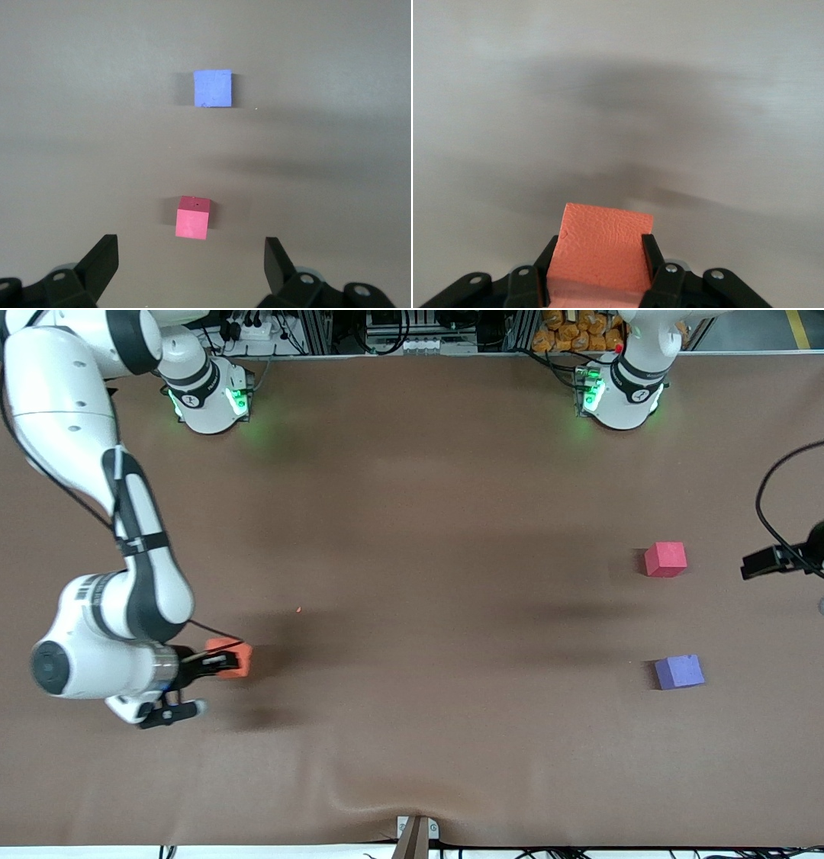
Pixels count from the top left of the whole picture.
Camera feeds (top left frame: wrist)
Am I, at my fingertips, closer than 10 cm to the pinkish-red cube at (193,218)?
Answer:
no
